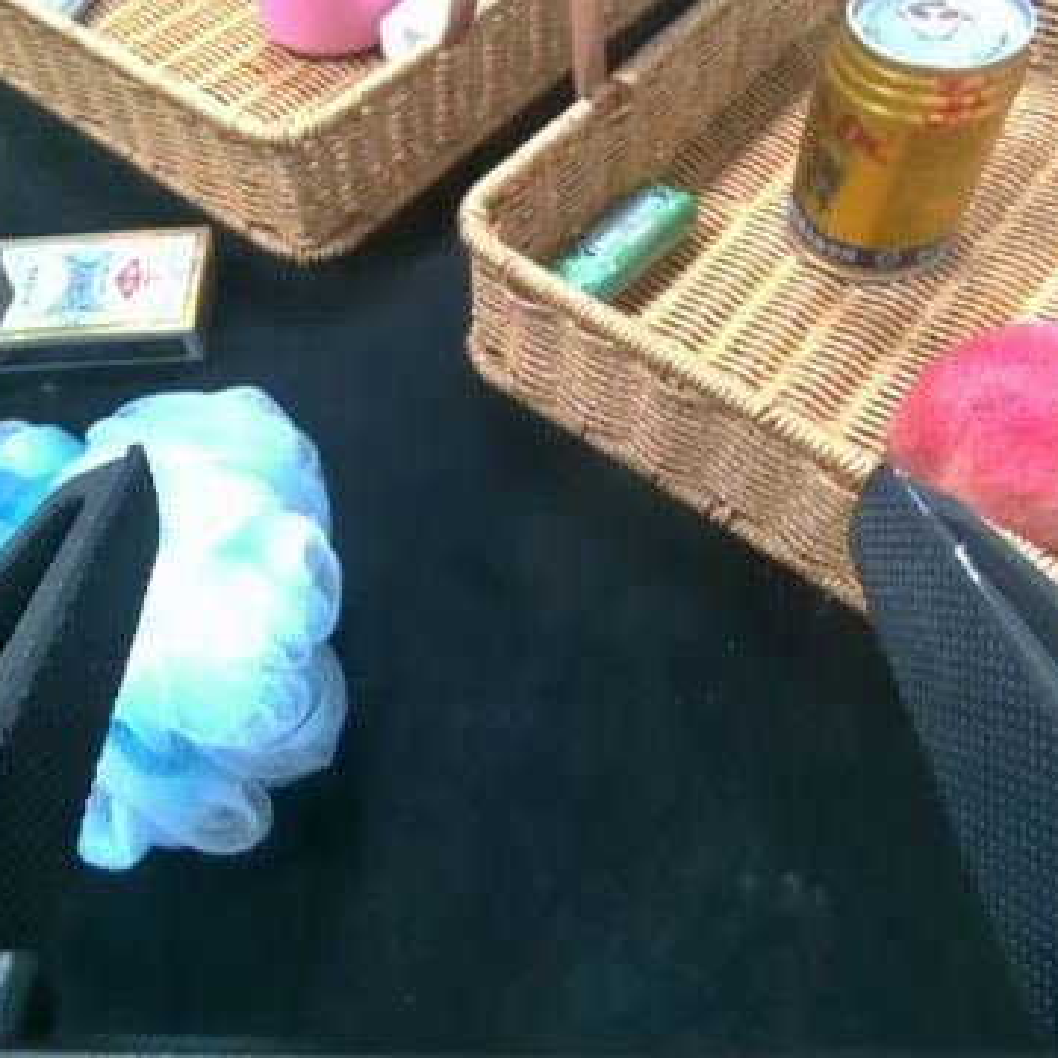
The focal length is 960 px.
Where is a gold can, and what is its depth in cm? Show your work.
Pixel: (920, 81)
Endpoints: (814, 95), (988, 153)
Apparent size = √((988 - 814)² + (153 - 95)²) = 183 px
True size ≈ 6.3 cm
Depth = focal length · true size / apparent size = 960 · 6.3 / 183 = 33.0 cm
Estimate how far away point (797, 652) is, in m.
0.312
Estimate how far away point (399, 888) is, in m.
0.282
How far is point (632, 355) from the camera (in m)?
0.306
